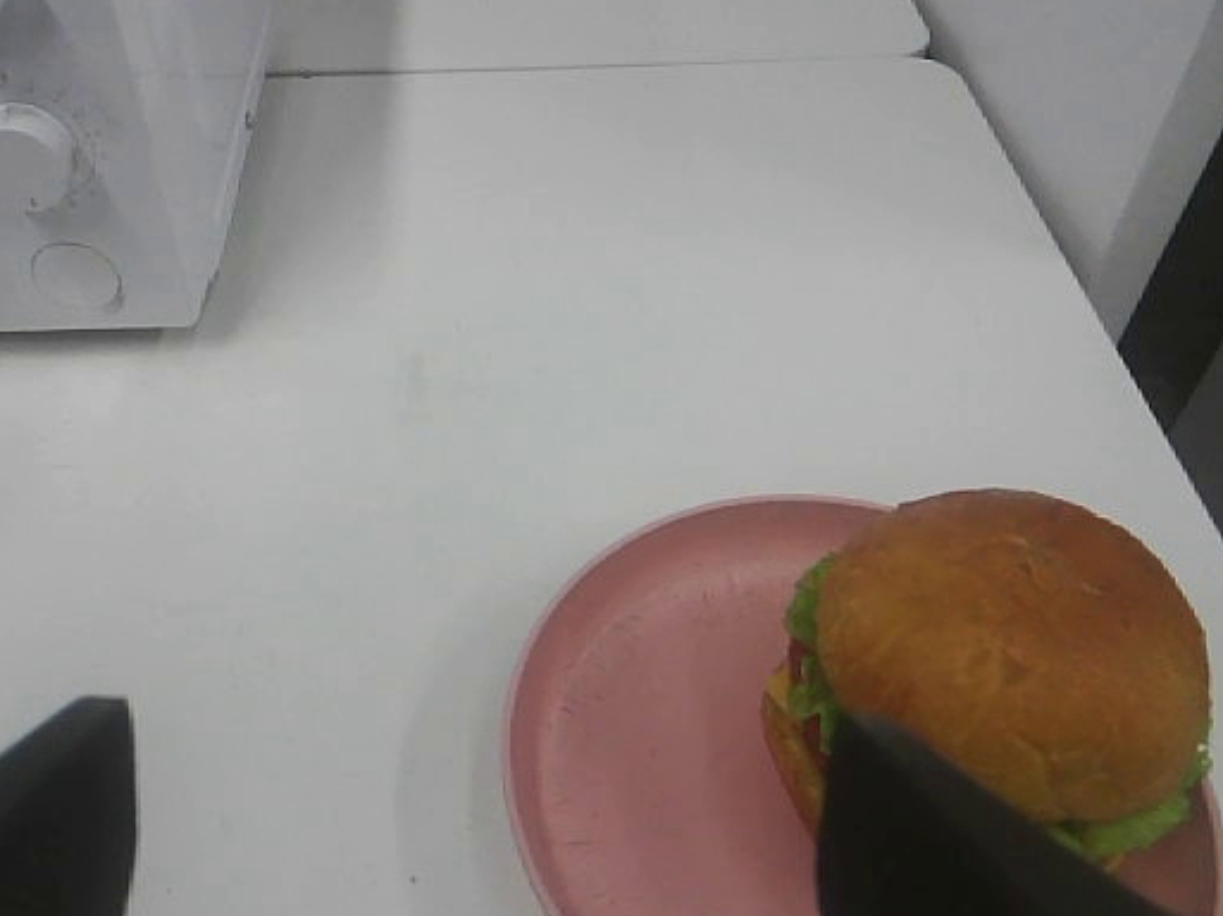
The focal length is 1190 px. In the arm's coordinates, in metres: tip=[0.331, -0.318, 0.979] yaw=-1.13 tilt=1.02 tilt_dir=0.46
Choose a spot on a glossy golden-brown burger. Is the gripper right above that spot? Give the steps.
Glossy golden-brown burger: pixel (1004, 669)
Going straight down, the gripper lands: below the picture
Gap right in the picture ≈ 0.128 m
Gap up in the picture ≈ 0.095 m
Picture right, in the arm's axes = (cos(yaw), sin(yaw)) = (cos(-1.13), sin(-1.13)) = (0.427, -0.904)
Picture up, in the arm's axes = (-sin(yaw), cos(yaw)) = (0.904, 0.427)
Move = gap right · picture right + gap up · picture up = 0.128 · (0.427, -0.904) + 0.095 · (0.904, 0.427) = (0.141, -0.075) m
Goal = tip + move = (0.331, -0.318) + (0.141, -0.075) = (0.472, -0.393) m
Distance to move = √(0.141² + (-0.075)²) = 0.160 m
Lined up (within 0.02 m)? 0.160 ≥ 0.02, so no
